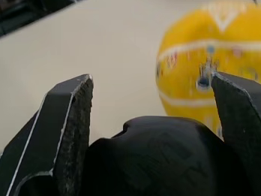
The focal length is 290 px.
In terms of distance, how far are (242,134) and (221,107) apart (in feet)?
0.06

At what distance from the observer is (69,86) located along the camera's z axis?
7.9cm

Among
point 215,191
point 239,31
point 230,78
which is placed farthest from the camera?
point 239,31

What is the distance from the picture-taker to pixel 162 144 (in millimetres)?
77

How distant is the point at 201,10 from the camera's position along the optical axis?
30.2cm

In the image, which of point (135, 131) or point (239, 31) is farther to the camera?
point (239, 31)

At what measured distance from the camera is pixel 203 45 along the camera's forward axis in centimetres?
28.8

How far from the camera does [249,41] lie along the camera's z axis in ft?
0.90

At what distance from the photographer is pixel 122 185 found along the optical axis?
2.77 inches

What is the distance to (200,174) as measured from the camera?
0.230 ft

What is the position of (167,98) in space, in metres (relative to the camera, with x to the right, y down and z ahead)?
(0.040, 0.000, 0.317)

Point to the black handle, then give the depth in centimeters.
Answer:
(160, 179), 6.9 centimeters

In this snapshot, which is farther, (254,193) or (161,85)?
(161,85)

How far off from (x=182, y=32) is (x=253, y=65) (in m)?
0.08

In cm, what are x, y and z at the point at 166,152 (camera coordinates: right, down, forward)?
(0.9, 1.3, 7.5)

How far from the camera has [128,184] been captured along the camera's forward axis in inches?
2.76
